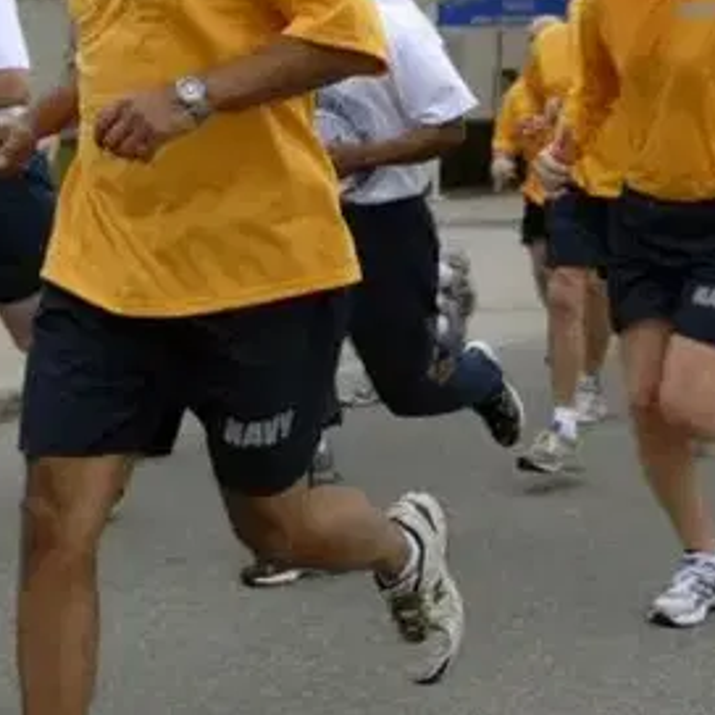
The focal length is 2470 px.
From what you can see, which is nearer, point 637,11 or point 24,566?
point 24,566

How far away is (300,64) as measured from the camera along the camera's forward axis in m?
3.90

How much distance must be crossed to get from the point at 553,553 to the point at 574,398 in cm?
193

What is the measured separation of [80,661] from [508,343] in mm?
10031

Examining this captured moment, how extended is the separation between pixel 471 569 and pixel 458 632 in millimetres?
1923

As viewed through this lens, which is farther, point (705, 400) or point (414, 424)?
point (414, 424)

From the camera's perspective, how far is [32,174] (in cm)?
712

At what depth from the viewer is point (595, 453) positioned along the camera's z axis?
9.22 m

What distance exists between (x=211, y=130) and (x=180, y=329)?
33 cm

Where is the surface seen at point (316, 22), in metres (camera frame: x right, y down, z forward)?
(-0.06, -0.53, 3.91)

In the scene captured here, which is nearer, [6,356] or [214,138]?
[214,138]

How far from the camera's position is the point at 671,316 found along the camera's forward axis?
621 centimetres

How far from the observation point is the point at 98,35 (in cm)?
410

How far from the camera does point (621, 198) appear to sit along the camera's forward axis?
20.7 ft

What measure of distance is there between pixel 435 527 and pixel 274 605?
5.16 ft

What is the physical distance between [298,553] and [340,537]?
0.10 metres

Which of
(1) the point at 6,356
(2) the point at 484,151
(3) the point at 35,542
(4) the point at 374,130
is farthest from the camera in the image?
(2) the point at 484,151

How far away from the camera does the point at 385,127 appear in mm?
6955

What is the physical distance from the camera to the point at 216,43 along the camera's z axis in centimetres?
400

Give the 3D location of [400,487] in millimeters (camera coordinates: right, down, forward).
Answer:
(148, 443, 8483)

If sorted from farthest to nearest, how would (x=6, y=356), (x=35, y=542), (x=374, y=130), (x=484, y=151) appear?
(x=484, y=151), (x=6, y=356), (x=374, y=130), (x=35, y=542)

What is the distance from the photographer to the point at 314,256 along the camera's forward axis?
13.5ft

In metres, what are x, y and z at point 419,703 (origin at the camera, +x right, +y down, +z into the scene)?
(0.13, 0.75, 5.42)
